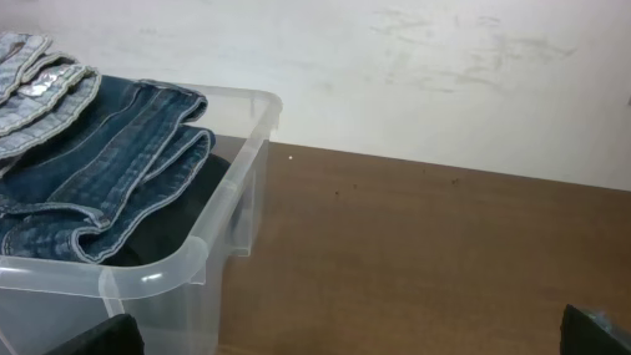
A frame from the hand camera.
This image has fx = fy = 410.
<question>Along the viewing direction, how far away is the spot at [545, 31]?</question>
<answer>roughly 20.1 in</answer>
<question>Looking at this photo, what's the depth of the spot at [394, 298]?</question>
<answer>roughly 13.9 in</answer>
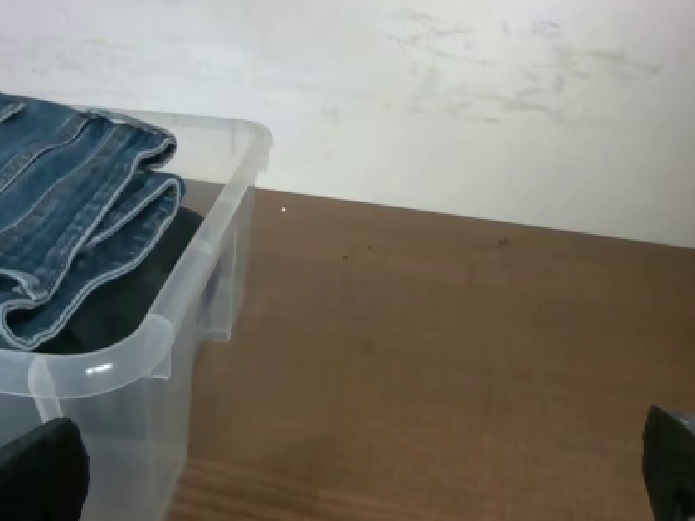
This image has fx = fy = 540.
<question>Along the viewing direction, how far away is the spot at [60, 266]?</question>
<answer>roughly 9.7 in</answer>
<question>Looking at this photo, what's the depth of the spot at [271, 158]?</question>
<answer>roughly 24.5 in</answer>
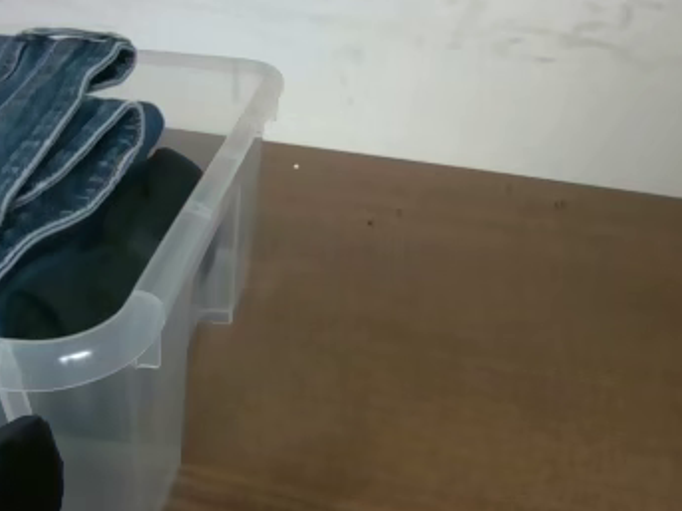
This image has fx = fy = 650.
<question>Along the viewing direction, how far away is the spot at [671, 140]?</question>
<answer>roughly 22.6 in</answer>
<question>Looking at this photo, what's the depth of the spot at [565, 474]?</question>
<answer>roughly 12.5 in</answer>
